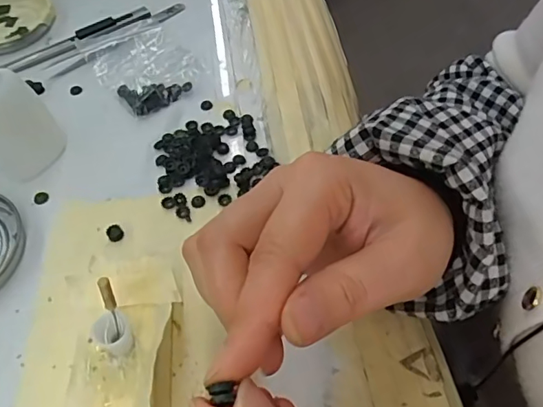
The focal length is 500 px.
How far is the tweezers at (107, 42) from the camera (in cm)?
39.2
